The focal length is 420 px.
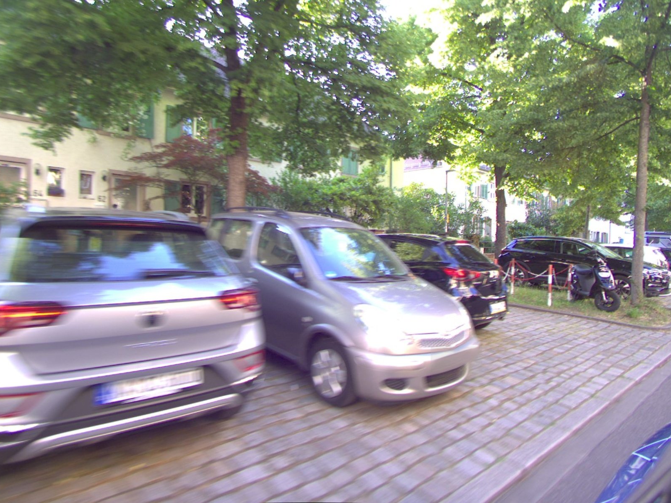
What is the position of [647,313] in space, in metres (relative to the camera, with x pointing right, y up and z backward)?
(6.23, -1.20, -8.75)

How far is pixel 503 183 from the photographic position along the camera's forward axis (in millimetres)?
17437

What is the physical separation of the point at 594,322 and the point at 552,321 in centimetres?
86

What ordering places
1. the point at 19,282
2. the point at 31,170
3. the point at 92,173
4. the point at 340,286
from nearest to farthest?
the point at 19,282
the point at 340,286
the point at 31,170
the point at 92,173

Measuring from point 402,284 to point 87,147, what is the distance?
13.6 metres

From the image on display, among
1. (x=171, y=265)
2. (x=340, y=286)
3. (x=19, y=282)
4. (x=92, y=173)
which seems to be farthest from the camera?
(x=92, y=173)

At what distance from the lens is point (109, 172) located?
1400 centimetres

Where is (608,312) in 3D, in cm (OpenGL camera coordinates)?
(546, -117, -873)

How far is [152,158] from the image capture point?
1305cm

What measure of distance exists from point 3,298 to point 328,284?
2.43m

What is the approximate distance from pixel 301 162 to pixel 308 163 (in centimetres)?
27

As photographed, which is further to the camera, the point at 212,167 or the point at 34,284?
the point at 212,167

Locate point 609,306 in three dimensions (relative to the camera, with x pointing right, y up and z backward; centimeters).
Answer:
(569, -109, -904)

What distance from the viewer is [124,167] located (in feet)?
47.1

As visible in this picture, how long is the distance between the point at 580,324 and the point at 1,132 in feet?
51.7

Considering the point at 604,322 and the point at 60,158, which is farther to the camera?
the point at 60,158

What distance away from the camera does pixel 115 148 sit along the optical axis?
1414 cm

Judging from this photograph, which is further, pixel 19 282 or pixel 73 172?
pixel 73 172

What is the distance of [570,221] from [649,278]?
1988 centimetres

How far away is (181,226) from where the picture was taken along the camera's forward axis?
2.82m

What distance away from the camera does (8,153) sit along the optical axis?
1208 cm

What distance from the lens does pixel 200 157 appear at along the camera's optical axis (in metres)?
13.3

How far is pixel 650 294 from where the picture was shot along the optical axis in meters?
11.1
